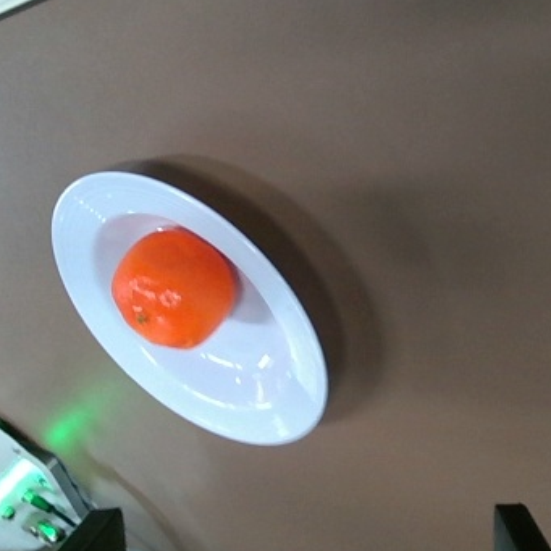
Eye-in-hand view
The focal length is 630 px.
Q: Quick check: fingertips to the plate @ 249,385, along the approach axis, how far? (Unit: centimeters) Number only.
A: 28.1
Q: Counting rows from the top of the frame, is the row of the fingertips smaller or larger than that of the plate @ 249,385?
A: larger
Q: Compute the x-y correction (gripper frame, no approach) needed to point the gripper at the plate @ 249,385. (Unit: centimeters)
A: 6.0 to the left / 4.3 down
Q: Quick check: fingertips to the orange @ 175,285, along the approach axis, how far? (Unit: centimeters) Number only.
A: 20.6
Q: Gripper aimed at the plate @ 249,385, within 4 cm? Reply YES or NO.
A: NO
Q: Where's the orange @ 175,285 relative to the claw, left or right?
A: left
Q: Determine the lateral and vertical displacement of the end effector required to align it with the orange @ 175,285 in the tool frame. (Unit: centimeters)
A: 9.0 to the left / 3.7 up
